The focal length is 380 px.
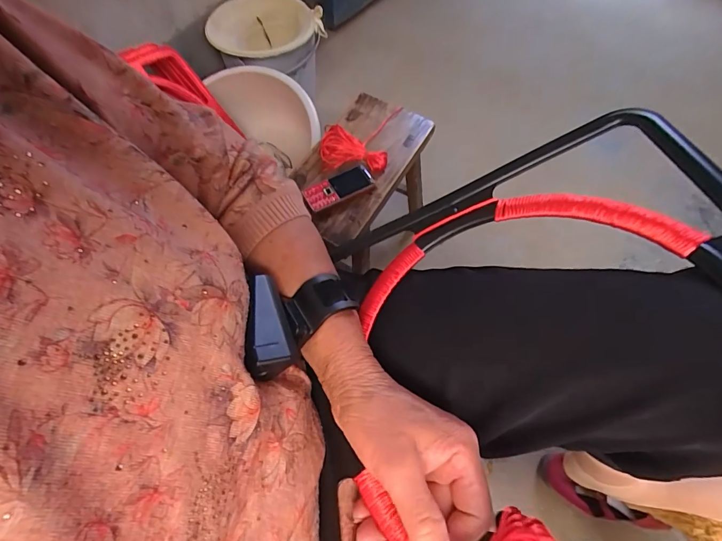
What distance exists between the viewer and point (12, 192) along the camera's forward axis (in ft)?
0.527

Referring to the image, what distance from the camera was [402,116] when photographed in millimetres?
848

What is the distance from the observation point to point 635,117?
0.278m

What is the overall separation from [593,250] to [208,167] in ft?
0.953

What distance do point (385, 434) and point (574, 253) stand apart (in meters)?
0.190

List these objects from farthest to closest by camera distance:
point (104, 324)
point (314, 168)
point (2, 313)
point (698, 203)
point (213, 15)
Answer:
1. point (213, 15)
2. point (314, 168)
3. point (698, 203)
4. point (104, 324)
5. point (2, 313)

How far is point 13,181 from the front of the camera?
0.163 meters

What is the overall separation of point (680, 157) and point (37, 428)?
0.391 meters

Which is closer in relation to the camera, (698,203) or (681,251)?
(681,251)

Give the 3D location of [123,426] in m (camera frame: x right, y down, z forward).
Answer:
(-0.109, 0.071, 0.172)

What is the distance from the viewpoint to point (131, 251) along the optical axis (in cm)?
19.2

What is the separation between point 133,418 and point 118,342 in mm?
36

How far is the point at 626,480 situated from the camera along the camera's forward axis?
469 millimetres

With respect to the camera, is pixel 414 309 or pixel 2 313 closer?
pixel 2 313

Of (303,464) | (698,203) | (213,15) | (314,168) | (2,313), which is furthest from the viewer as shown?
(213,15)

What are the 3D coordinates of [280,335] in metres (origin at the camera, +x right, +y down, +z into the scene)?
(-0.054, 0.044, 0.254)

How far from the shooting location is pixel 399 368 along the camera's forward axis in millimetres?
290

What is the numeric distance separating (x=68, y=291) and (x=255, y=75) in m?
0.912

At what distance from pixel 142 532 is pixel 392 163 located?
721 mm

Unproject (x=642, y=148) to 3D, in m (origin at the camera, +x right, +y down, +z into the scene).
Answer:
(0.217, -0.094, 0.290)

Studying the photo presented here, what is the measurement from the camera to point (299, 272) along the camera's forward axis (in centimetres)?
29.5

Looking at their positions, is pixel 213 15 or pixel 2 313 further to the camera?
pixel 213 15

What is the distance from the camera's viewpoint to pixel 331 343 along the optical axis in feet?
0.869
